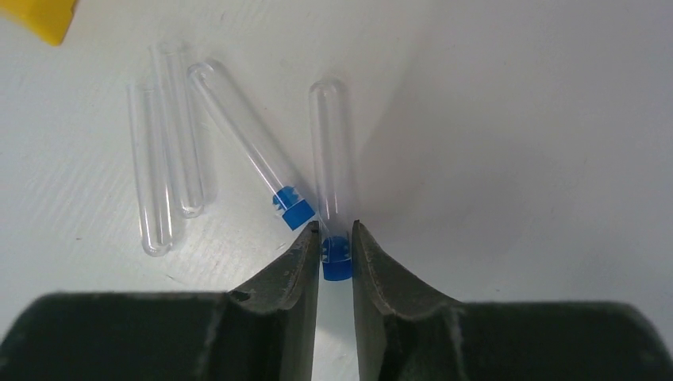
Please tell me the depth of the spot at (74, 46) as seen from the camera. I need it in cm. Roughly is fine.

16 centimeters

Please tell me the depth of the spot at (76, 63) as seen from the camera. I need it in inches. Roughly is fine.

6 inches

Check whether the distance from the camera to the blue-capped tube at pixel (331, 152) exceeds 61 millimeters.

Yes

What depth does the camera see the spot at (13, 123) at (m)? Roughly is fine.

0.16 meters

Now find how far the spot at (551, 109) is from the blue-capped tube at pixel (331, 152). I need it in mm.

95 millimeters

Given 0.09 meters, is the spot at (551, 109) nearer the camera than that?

No

